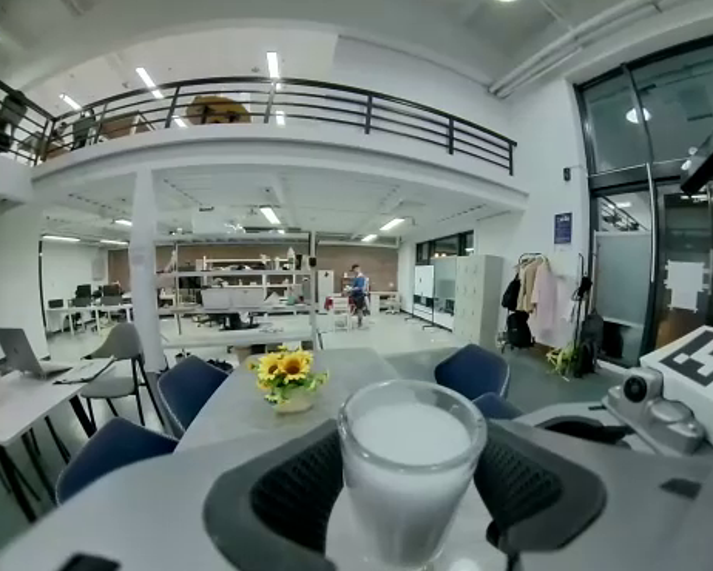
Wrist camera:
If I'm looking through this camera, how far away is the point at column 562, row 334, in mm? That's 2103 mm.
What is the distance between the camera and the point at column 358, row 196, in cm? The camera is 379.7 cm from the point at column 358, row 196.
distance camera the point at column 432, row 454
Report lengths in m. Its depth is about 0.081 m.
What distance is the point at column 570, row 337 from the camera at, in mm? Somewhere near 1991 mm.
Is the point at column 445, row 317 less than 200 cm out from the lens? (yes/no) No
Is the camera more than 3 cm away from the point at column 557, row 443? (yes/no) Yes
